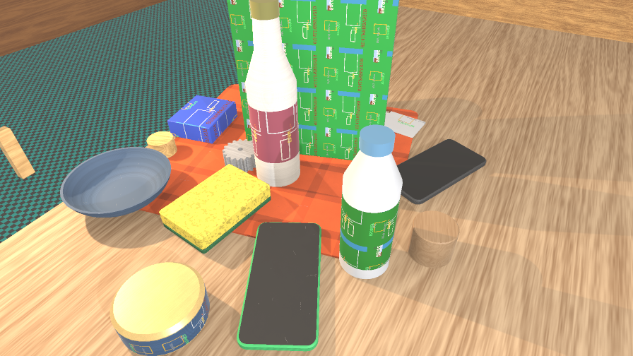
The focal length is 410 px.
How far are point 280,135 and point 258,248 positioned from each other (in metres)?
0.138

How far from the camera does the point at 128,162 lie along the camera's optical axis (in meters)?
0.561

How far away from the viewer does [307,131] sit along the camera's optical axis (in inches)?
22.42

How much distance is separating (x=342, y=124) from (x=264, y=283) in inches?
9.52

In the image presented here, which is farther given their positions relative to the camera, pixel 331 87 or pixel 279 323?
pixel 331 87

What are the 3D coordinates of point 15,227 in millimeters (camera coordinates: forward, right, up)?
(1419, -1049, -171)

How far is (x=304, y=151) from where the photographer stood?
59.3cm

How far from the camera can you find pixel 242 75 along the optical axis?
53.4 cm

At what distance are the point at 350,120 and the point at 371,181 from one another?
208 mm

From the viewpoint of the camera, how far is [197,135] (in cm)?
62.0

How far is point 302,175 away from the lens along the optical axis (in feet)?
1.843

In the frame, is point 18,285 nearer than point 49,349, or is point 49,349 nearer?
point 49,349

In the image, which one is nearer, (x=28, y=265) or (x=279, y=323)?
(x=279, y=323)

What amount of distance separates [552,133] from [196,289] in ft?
1.894

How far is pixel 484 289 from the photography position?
42.2 cm

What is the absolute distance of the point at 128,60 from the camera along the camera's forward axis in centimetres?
248.0

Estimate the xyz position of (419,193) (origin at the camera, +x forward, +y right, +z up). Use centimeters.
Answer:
(51.9, 13.2, -2.0)

